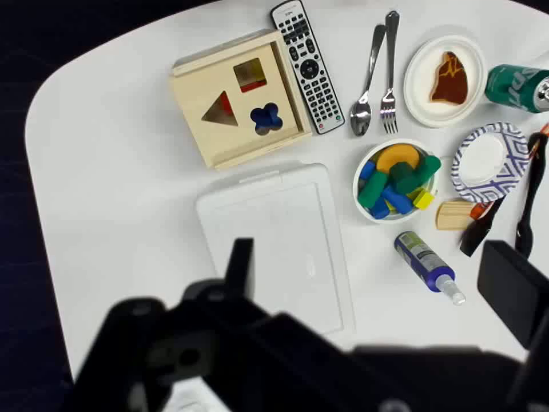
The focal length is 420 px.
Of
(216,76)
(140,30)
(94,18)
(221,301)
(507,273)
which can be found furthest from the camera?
(94,18)

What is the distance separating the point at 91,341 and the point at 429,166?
692 millimetres

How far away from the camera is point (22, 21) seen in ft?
3.96

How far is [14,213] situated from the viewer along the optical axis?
141.7 cm

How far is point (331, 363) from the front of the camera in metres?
0.08

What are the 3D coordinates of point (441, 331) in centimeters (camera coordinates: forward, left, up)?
(92.5, -37.2, -28.0)

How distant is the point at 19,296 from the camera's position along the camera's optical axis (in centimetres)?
153.8

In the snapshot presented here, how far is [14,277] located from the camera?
1506 millimetres

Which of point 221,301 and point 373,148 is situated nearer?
point 221,301

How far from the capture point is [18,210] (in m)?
1.42

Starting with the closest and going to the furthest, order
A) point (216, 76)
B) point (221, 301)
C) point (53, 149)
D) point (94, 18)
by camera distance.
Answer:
point (221, 301), point (216, 76), point (53, 149), point (94, 18)

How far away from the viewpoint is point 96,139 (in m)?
0.67

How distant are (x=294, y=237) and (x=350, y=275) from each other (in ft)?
0.77

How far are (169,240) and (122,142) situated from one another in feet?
0.62

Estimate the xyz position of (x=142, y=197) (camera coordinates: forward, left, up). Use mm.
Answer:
(712, 222, 15)

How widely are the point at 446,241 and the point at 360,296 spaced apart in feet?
0.67

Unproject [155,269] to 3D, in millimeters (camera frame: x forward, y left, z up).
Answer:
(766, 216, -115)

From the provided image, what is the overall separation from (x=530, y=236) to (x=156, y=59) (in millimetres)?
780

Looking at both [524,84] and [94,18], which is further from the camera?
[94,18]

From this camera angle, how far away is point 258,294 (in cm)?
68.5

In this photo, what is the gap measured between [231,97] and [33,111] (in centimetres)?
31.3

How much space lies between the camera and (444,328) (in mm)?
924

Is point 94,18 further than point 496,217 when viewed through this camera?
Yes
